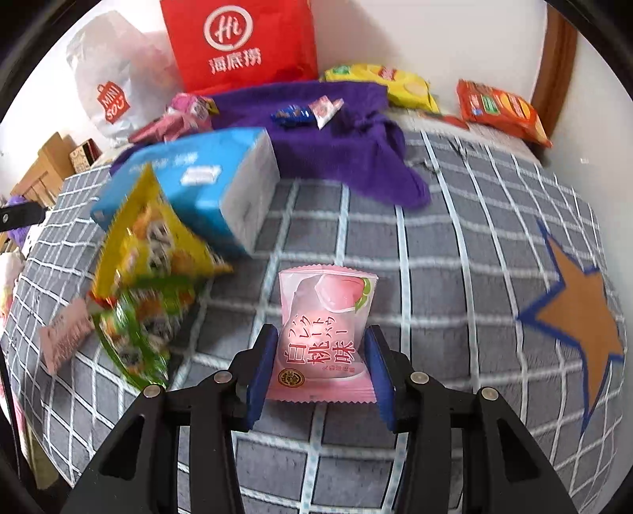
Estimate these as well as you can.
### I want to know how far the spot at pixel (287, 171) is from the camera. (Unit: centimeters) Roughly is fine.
20 cm from the camera.

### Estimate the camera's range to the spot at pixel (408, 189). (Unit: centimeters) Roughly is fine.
The depth is 18 cm.

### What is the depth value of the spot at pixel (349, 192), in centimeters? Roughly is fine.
The camera is 19 cm from the spot at pixel (349, 192).

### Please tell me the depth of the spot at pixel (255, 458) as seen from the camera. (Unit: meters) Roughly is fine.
The camera is 0.09 m from the spot at pixel (255, 458).

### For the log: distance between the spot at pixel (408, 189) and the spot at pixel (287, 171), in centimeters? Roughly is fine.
I'd say 10 cm.

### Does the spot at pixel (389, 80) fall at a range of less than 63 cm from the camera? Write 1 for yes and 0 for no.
1

